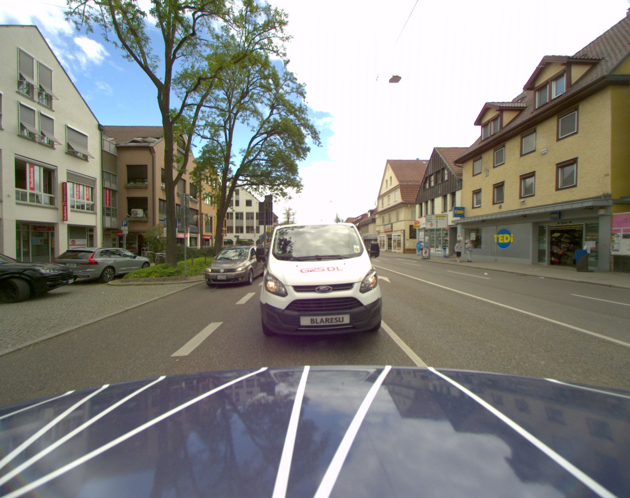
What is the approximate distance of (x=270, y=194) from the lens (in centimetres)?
2355

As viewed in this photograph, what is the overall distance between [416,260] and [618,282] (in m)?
13.7

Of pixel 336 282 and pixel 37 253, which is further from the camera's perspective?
pixel 37 253

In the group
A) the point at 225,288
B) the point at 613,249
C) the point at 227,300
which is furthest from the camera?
the point at 613,249

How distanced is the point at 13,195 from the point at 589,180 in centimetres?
3166

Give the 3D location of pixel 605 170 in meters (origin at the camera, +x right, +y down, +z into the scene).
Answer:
(13.40, -3.63, 11.50)

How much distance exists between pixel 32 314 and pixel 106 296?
2.10 m

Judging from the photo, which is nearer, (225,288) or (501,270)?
(225,288)

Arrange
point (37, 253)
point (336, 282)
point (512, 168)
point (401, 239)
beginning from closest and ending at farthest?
point (336, 282) < point (512, 168) < point (37, 253) < point (401, 239)

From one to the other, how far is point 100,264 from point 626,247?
76.0 ft

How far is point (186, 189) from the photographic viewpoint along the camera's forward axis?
2991 centimetres

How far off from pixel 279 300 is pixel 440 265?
55.9 feet

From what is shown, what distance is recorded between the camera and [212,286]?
868 cm

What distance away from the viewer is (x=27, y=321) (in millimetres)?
5600

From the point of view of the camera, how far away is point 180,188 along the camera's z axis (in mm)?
28773

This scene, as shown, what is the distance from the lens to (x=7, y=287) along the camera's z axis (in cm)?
704

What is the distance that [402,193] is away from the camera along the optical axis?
34764 mm

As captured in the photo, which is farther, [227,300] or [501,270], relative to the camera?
[501,270]

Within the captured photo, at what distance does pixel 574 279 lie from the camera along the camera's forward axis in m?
10.5

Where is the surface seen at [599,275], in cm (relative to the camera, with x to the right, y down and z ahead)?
(1283, 117, 1131)

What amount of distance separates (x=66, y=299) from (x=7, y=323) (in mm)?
2701

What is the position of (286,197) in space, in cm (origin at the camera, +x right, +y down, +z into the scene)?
(-249, -445, 2080)

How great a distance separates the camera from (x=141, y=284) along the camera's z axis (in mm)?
9999
